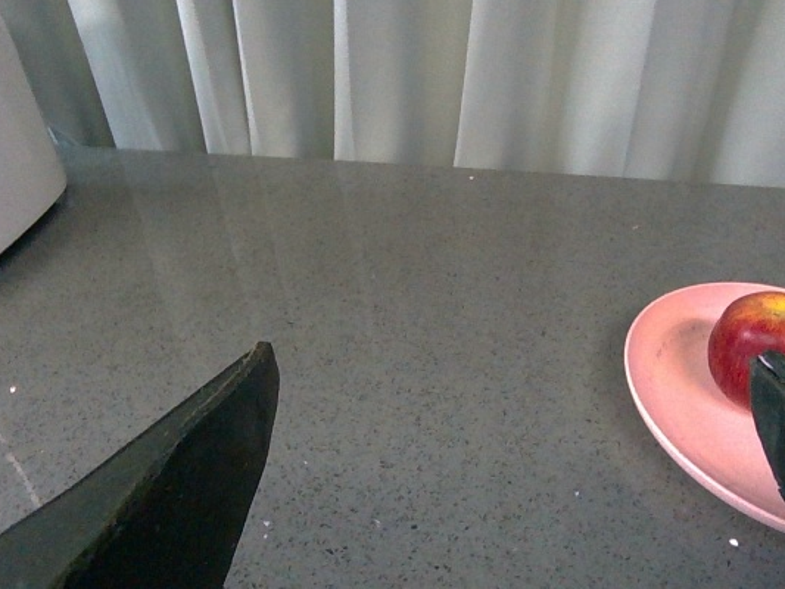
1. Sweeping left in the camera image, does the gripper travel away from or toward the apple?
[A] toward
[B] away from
B
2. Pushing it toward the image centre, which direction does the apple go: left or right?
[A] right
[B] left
B
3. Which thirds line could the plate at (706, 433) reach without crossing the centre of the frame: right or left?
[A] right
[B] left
A
